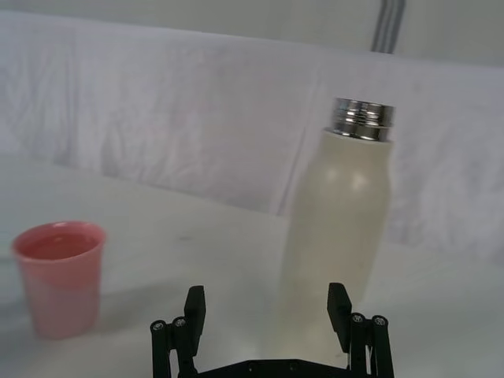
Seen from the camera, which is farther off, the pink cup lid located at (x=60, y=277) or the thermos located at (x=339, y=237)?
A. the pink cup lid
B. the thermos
A
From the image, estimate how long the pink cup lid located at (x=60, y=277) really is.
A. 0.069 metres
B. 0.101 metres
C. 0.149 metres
B
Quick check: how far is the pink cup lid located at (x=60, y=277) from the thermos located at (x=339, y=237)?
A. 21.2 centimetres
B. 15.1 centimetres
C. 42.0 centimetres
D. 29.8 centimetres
A
